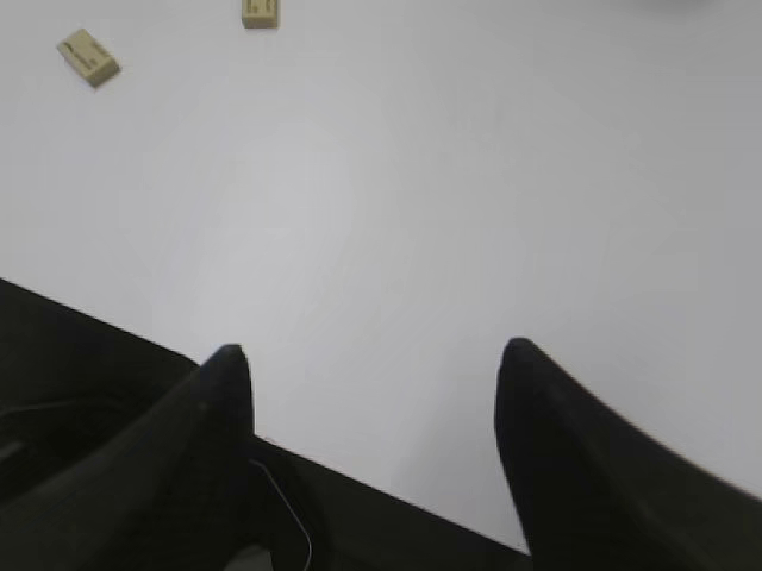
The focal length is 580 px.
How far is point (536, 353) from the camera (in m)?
0.110
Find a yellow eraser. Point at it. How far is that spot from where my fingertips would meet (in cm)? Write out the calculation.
Where the fingertips would meet: pixel (377, 386), depth ≈ 12.1 cm
Yellow eraser: pixel (83, 52), depth ≈ 36.1 cm
Ahead = object depth - fingertip depth = 36.1 - 12.1 = 24.0 cm
Right of the fingertips ≈ -18.2 cm
Down from the fingertips ≈ -15.5 cm
Distance = √(ahead² + right² + down²) = √(24.0² + (-18.2)² + (-15.5)²) = 33.9 cm
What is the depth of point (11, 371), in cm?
99.8
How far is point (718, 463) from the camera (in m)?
0.313
